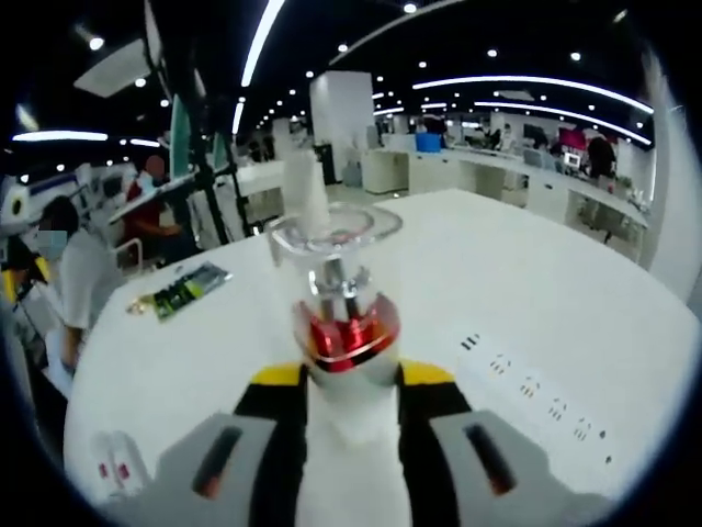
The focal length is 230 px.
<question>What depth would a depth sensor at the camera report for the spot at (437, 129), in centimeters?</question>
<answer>The spot at (437, 129) lies at roughly 402.7 centimetres from the camera.</answer>
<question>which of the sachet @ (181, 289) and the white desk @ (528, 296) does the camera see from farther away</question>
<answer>Depth comparison of the sachet @ (181, 289) and the white desk @ (528, 296): the farther is the sachet.</answer>
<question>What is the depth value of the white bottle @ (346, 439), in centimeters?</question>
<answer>The distance between the lens and the white bottle @ (346, 439) is 13.5 centimetres.</answer>
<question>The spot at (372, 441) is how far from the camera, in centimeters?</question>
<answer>The spot at (372, 441) appears at a camera distance of 13.2 centimetres.</answer>
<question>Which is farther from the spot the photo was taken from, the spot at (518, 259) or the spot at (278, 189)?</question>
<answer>Of the spot at (518, 259) and the spot at (278, 189), the one with the larger depth is the spot at (278, 189).</answer>
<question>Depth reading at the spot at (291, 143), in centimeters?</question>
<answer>By my estimate, the spot at (291, 143) is 463.3 centimetres from the camera.</answer>
